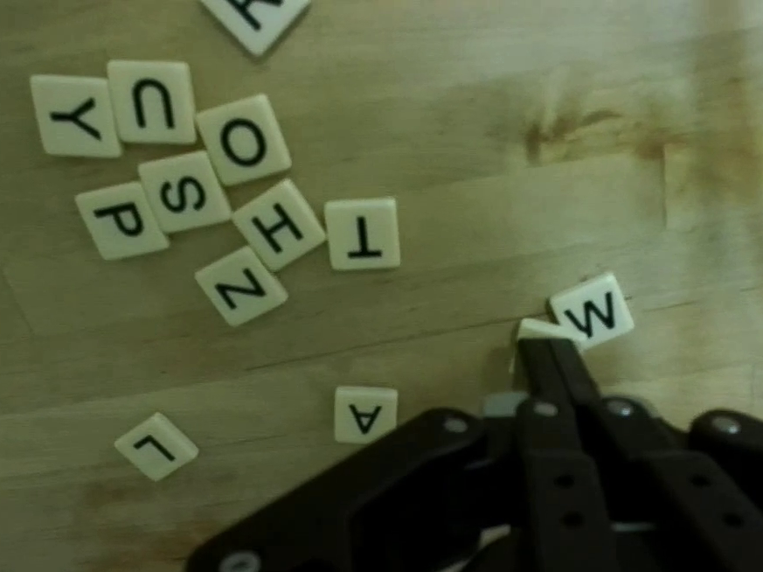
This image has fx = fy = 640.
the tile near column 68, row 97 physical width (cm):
2
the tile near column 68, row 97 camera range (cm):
15
